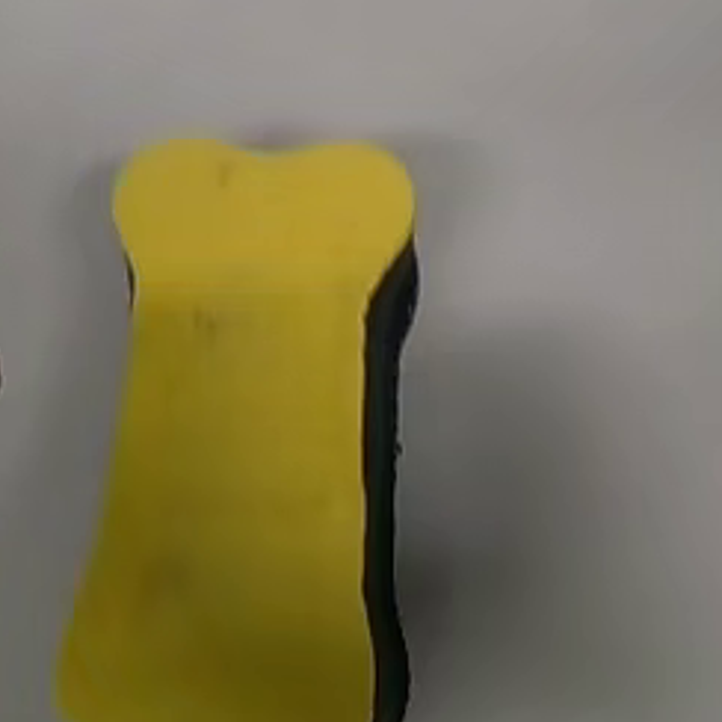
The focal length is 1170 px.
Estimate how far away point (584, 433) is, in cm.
13.5
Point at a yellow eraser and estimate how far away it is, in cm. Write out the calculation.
Location: (238, 457)
Edge pixels: (110, 452), (394, 460)
Apparent size = √((394 - 110)² + (460 - 452)²) = 284 px
Real size ≈ 3.1 cm
Depth = focal length × real size / apparent size = 1170 × 3.1 / 284 = 12.8 cm
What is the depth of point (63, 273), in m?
0.150
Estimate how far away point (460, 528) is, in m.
0.134
